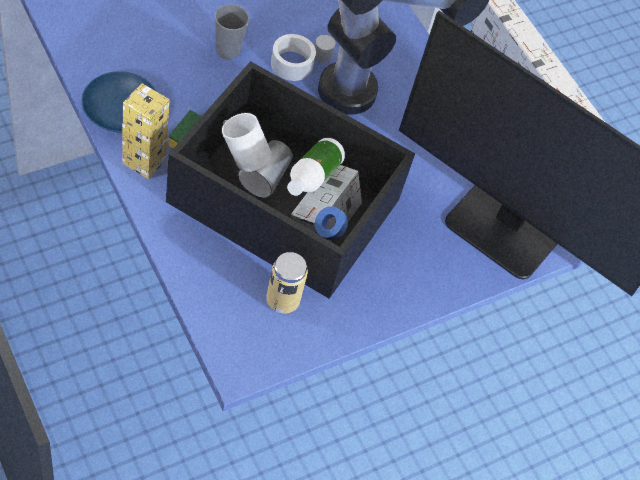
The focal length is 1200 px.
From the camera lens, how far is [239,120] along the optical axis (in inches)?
96.92

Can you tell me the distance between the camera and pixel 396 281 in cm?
247.8

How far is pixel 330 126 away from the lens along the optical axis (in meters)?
2.509

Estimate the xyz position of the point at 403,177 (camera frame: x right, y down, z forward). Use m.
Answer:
(0.172, -0.129, 2.474)

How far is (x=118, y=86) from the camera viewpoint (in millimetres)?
2630

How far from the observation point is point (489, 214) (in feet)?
8.499

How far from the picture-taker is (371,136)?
2.461 m

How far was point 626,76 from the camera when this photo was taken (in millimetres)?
4160

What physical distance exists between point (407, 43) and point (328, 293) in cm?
73.2

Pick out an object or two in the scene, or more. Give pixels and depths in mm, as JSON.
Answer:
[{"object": "mug", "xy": [246, 142], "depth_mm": 2411}, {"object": "cup", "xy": [268, 173], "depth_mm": 2478}]

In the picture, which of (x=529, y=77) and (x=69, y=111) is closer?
(x=529, y=77)

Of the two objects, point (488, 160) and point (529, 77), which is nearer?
point (529, 77)

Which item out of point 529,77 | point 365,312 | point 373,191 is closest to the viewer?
point 529,77

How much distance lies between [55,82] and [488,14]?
4.301 ft

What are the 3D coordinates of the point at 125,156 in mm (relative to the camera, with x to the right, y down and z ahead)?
(-407, -175, 2510)

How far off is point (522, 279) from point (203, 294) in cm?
67.1

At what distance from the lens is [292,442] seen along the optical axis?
3.261 meters

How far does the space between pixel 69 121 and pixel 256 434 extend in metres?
1.060
